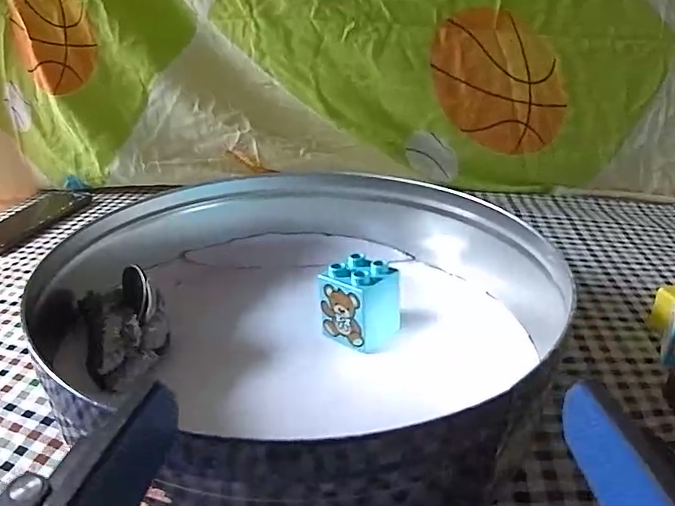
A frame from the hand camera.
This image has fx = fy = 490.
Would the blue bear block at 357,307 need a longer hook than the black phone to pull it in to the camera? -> no
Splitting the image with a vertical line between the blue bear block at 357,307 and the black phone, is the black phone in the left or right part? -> left
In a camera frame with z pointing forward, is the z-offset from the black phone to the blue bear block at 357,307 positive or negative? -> negative
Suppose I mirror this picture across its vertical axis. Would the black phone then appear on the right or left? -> right
